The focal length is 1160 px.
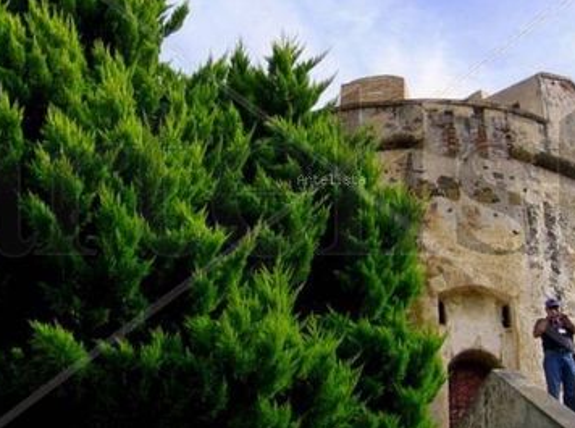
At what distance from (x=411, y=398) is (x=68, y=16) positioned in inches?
156

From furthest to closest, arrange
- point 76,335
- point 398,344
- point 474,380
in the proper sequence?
point 474,380
point 398,344
point 76,335

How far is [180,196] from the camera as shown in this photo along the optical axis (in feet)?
26.3

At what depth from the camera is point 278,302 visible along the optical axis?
7856mm

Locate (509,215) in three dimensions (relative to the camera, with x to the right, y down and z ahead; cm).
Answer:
(252, 2, 1309)

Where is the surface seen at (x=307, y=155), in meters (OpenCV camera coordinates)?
(0.17, -0.49, 9.72)

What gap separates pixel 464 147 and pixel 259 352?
21.6 ft

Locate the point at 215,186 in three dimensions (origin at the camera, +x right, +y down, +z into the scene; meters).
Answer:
(-0.54, -0.21, 8.67)

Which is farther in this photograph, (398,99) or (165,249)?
(398,99)

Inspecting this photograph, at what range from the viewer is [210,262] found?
7707mm

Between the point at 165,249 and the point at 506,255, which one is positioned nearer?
the point at 165,249

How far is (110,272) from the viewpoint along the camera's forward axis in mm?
7373

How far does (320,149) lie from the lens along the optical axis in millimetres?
9842

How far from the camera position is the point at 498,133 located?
13581 mm

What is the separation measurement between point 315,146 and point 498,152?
14.0ft

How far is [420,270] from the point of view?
1008 centimetres

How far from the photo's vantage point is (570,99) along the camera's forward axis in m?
14.6

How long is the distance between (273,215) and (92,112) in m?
1.57

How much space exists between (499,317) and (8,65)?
21.1 ft

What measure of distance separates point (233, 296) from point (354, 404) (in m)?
1.36

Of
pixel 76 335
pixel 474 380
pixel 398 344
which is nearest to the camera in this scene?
pixel 76 335

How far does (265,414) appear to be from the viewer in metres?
7.36

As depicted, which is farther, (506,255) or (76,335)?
(506,255)
